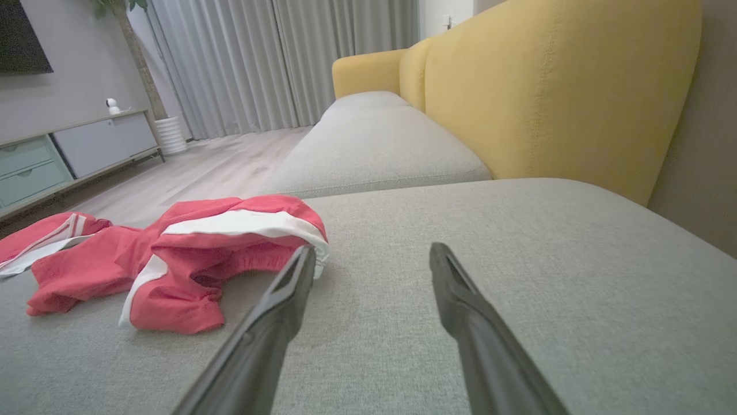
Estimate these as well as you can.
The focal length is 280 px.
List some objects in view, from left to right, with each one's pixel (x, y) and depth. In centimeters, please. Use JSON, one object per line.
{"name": "potted tree", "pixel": [172, 140], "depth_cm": 296.2}
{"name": "white plant pot", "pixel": [173, 142], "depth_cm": 297.4}
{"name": "red and white garment", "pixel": [174, 270], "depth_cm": 22.3}
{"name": "gray curtain", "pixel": [235, 67], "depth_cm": 336.2}
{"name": "yellow and gray sofa", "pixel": [529, 139], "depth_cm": 55.5}

